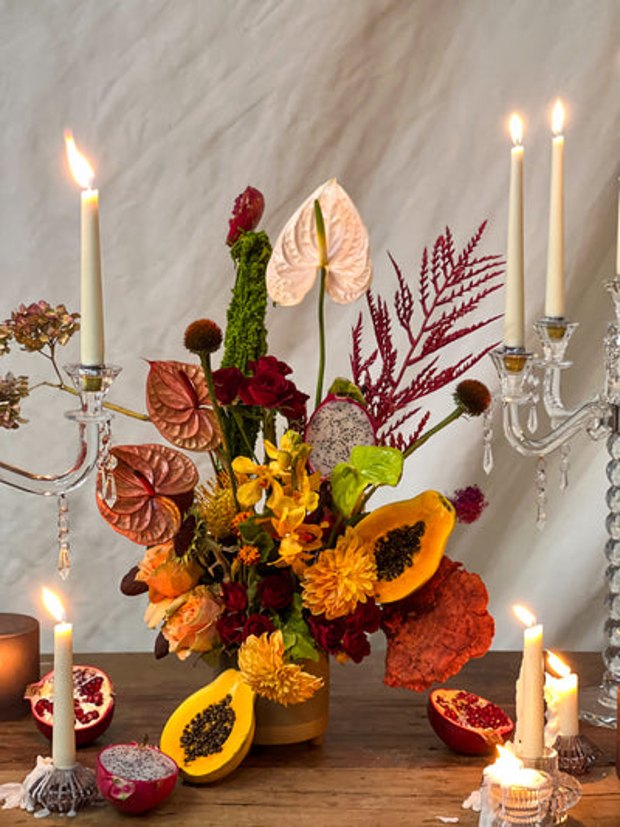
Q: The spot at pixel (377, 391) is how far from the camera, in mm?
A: 1771 millimeters
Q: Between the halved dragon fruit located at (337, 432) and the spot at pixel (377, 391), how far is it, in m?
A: 0.077 meters
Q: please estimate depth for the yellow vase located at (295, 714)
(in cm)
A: 173.9 centimeters
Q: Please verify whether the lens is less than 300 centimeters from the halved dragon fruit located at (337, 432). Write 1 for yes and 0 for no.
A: 1
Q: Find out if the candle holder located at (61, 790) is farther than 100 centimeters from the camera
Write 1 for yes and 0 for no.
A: 1
